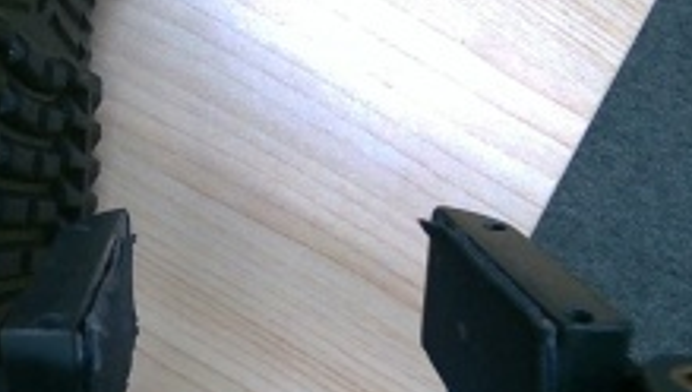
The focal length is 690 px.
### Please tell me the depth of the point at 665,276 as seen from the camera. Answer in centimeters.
~91.4 cm.

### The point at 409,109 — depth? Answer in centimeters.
~20.4 cm.

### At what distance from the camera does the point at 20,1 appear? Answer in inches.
~4.8 in.

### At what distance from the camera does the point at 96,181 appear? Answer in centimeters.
~18.0 cm.

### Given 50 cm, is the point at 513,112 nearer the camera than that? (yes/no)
Yes.

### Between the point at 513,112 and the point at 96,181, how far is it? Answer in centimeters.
~12.1 cm.

